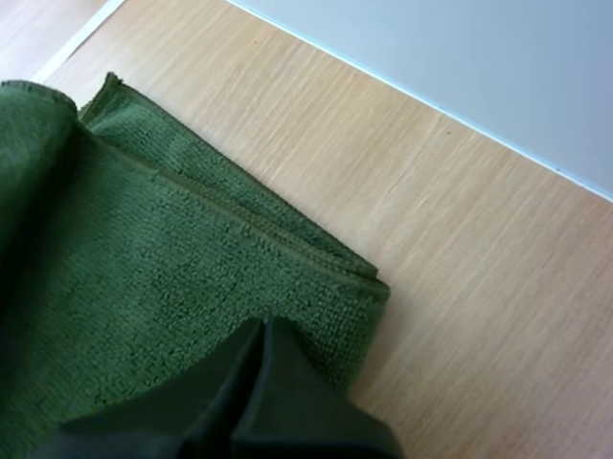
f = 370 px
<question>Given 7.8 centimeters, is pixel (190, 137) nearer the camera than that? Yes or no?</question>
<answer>no</answer>
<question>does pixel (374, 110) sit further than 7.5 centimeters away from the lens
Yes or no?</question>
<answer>yes</answer>
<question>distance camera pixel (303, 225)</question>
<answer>about 14.1 centimeters</answer>
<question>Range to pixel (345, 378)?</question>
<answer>about 11.7 centimeters</answer>
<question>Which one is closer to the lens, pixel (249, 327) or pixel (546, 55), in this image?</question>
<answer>pixel (249, 327)</answer>
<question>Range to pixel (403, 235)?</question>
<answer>about 13.4 centimeters</answer>
